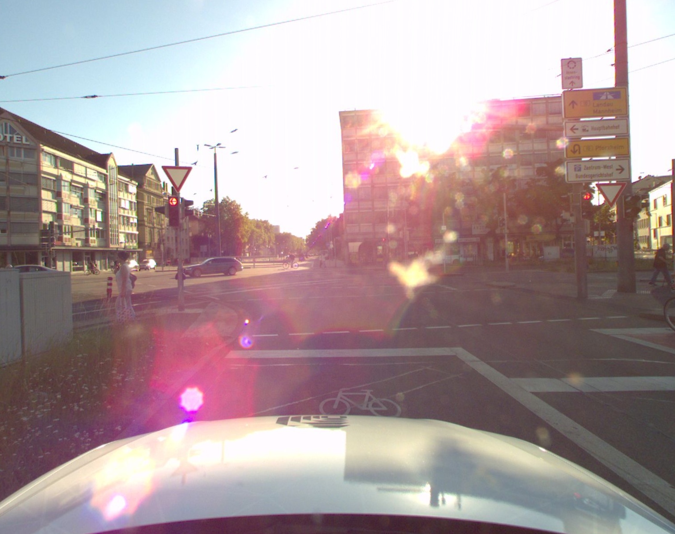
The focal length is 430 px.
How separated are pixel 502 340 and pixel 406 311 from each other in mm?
3729

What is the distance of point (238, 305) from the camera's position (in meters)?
13.0

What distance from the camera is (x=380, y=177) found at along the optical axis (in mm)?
55191

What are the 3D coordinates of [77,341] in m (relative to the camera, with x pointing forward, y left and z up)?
(4.91, 3.06, -0.86)

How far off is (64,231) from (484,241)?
56.1m

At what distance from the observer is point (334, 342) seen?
7448 mm

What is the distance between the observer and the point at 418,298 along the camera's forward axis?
14314 mm

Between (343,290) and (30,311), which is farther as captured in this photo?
(343,290)

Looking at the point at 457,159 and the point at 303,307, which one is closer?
the point at 303,307

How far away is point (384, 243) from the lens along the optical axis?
53.9 m

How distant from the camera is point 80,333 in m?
5.54

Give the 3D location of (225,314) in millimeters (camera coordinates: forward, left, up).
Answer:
(10981, 2892, -1193)

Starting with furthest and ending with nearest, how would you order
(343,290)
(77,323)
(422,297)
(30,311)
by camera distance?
(343,290)
(422,297)
(77,323)
(30,311)

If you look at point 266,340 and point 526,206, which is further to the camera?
point 526,206

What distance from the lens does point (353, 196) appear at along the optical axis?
55344 millimetres

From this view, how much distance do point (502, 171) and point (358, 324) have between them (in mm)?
44806

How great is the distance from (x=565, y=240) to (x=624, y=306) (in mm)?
47751

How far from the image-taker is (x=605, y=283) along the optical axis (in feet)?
58.7

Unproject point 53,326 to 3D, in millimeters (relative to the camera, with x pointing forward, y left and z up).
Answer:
(5387, 3681, -760)

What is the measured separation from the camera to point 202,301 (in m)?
14.1

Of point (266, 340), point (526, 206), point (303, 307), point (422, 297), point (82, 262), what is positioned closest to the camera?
point (266, 340)

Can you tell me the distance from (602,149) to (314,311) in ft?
32.3

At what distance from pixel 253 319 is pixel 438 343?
468 centimetres
